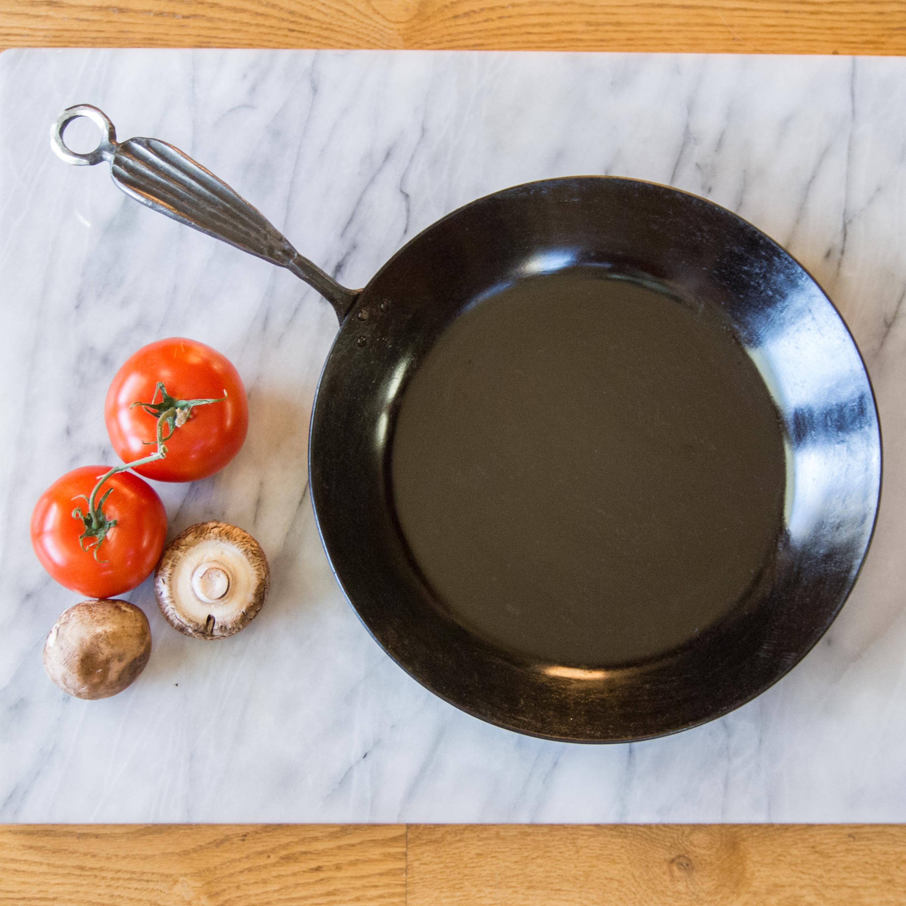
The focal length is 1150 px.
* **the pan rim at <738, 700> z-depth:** 55.3 cm
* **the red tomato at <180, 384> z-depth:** 55.0 cm
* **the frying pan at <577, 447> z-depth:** 59.8 cm
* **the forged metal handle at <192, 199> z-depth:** 55.3 cm
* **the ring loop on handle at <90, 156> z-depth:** 55.0 cm
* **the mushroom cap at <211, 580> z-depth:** 56.4 cm
